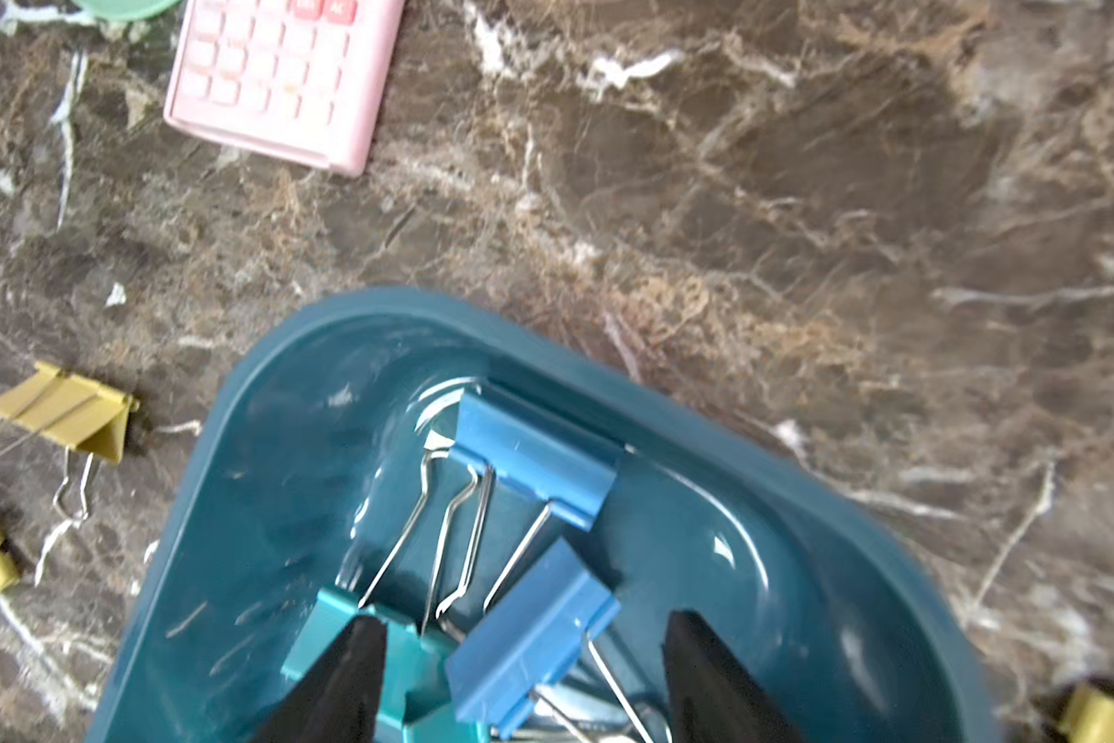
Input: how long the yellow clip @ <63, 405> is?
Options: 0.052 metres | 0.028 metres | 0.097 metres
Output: 0.052 metres
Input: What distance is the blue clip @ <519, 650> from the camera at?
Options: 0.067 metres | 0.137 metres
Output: 0.137 metres
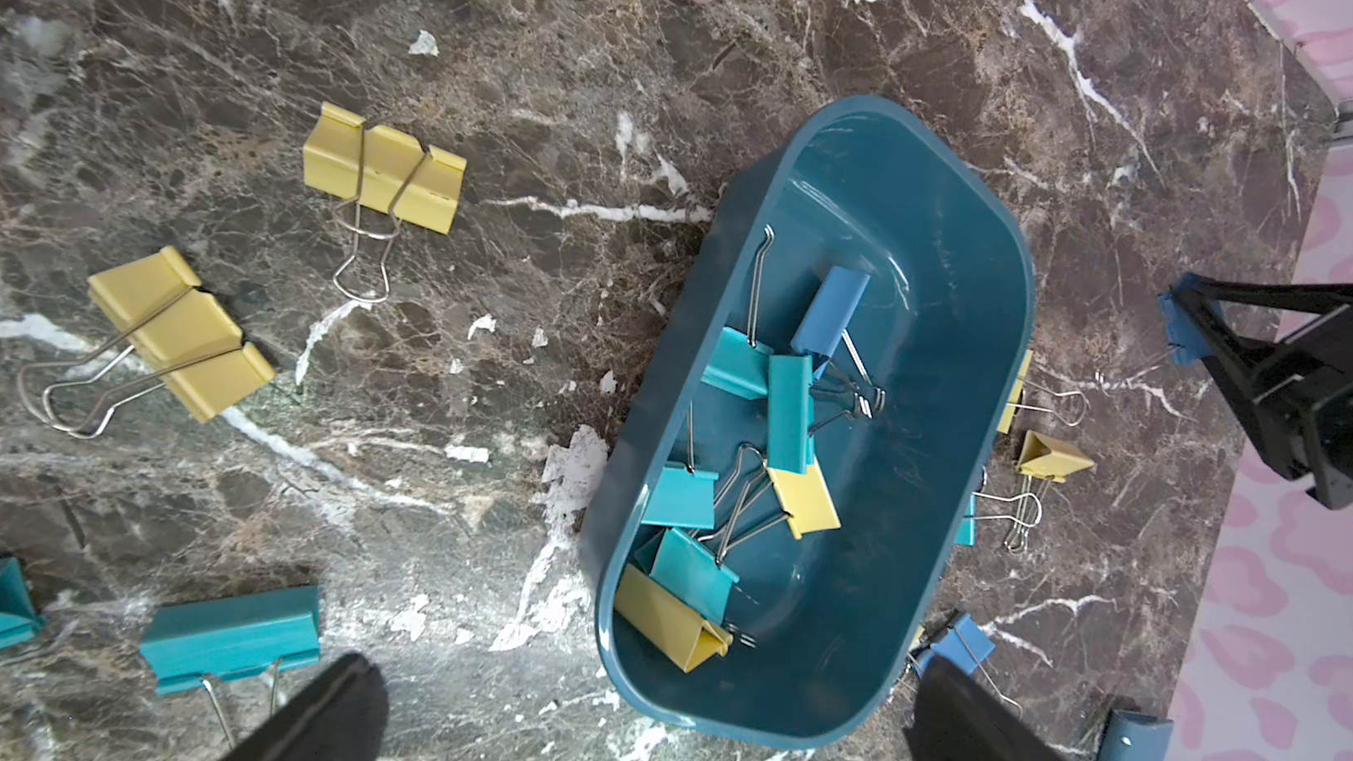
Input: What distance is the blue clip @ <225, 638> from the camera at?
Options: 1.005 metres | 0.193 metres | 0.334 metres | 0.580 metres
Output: 0.193 metres
